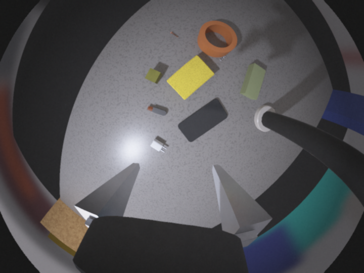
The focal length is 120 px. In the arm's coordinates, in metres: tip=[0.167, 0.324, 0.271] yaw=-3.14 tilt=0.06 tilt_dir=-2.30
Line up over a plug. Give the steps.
Plug: pixel (157, 110)
Going straight down, the gripper lands at: (178, 118)
Offset right in the image ≈ -0.060 m
Offset up in the image ≈ 0.025 m
Image right, in the arm's axes = (cos(yaw), sin(yaw)) = (cos(-3.14), sin(-3.14)) = (-1.000, -0.002)
Image up, in the arm's axes = (-sin(yaw), cos(yaw)) = (0.002, -1.000)
Move = offset right × image right + offset up × image up = -0.060 × (-1.000, -0.002) + 0.025 × (0.002, -1.000) = (0.060, -0.025) m
Target = tip + move = (0.167, 0.324) + (0.060, -0.025) = (0.227, 0.299) m
Length of the move = √(0.060² + (-0.025)²) = 0.065 m
Lined up before the move (within 0.02 m)? 0.065 ≥ 0.02, so no
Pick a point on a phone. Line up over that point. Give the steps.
Phone: pixel (203, 120)
Going straight down, the gripper lands at: (178, 118)
Offset right in the image ≈ 0.070 m
Offset up in the image ≈ -0.004 m
Image right, in the arm's axes = (cos(yaw), sin(yaw)) = (cos(-3.14), sin(-3.14)) = (-1.000, -0.002)
Image up, in the arm's axes = (-sin(yaw), cos(yaw)) = (0.002, -1.000)
Move = offset right × image right + offset up × image up = 0.070 × (-1.000, -0.002) + (-0.004) × (0.002, -1.000) = (-0.070, 0.004) m
Target = tip + move = (0.167, 0.324) + (-0.070, 0.004) = (0.097, 0.328) m
Length of the move = √((-0.070)² + 0.004²) = 0.070 m
Lined up before the move (within 0.02 m)? 0.070 ≥ 0.02, so no
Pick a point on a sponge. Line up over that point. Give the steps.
Sponge: pixel (190, 76)
Going straight down, the gripper lands at: (178, 118)
Offset right in the image ≈ 0.031 m
Offset up in the image ≈ 0.117 m
Image right, in the arm's axes = (cos(yaw), sin(yaw)) = (cos(-3.14), sin(-3.14)) = (-1.000, -0.002)
Image up, in the arm's axes = (-sin(yaw), cos(yaw)) = (0.002, -1.000)
Move = offset right × image right + offset up × image up = 0.031 × (-1.000, -0.002) + 0.117 × (0.002, -1.000) = (-0.031, -0.117) m
Target = tip + move = (0.167, 0.324) + (-0.031, -0.117) = (0.136, 0.207) m
Length of the move = √((-0.031)² + (-0.117)²) = 0.121 m
Lined up before the move (within 0.02 m)? 0.121 ≥ 0.02, so no
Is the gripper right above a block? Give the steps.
Block: pixel (153, 76)
Going straight down, the gripper lands at: (178, 118)
Offset right in the image ≈ -0.064 m
Offset up in the image ≈ 0.121 m
Image right, in the arm's axes = (cos(yaw), sin(yaw)) = (cos(-3.14), sin(-3.14)) = (-1.000, -0.002)
Image up, in the arm's axes = (-sin(yaw), cos(yaw)) = (0.002, -1.000)
Move = offset right × image right + offset up × image up = -0.064 × (-1.000, -0.002) + 0.121 × (0.002, -1.000) = (0.064, -0.121) m
Target = tip + move = (0.167, 0.324) + (0.064, -0.121) = (0.231, 0.203) m
Length of the move = √(0.064² + (-0.121)²) = 0.137 m
Lined up (within 0.02 m)? 0.137 ≥ 0.02, so no
